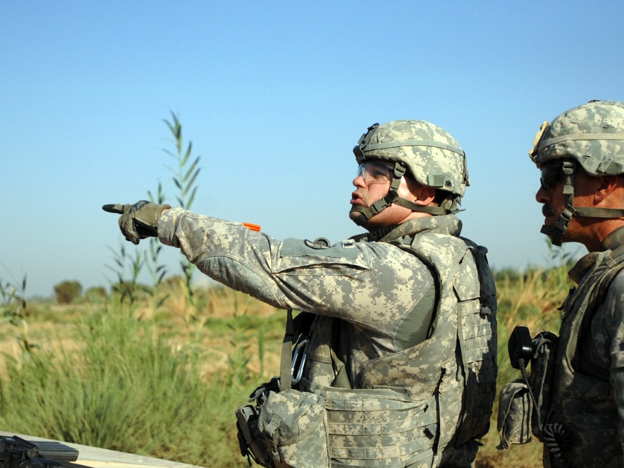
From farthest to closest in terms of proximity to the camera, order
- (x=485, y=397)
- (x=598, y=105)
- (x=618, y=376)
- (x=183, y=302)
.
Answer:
1. (x=183, y=302)
2. (x=485, y=397)
3. (x=598, y=105)
4. (x=618, y=376)

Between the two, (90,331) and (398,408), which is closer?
(398,408)

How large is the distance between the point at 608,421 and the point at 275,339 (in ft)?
30.8

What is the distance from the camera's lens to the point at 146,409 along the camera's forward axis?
232 inches

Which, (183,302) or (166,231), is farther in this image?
(183,302)

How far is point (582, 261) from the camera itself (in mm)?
2872

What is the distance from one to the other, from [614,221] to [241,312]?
1125 centimetres

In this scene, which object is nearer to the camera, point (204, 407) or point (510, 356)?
point (510, 356)

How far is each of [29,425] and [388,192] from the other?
3.76 m

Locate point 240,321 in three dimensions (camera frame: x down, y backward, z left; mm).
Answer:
(865, -7237, 707)

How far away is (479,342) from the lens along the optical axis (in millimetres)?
3494

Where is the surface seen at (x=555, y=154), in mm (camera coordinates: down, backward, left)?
(-326, -2971, -1000)

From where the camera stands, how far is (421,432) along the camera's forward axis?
336 cm

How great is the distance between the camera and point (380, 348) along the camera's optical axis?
3.31m

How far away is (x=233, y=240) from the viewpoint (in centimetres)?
327

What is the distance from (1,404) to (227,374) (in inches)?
76.5

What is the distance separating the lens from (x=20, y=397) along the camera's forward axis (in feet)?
20.0

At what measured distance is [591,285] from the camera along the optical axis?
2.68m

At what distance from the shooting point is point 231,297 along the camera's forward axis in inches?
551

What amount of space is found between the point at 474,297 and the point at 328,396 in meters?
0.84

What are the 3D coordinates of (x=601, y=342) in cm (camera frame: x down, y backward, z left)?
(39, -260, -104)

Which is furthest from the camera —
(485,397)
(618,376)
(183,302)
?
(183,302)

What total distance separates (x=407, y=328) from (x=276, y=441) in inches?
30.9
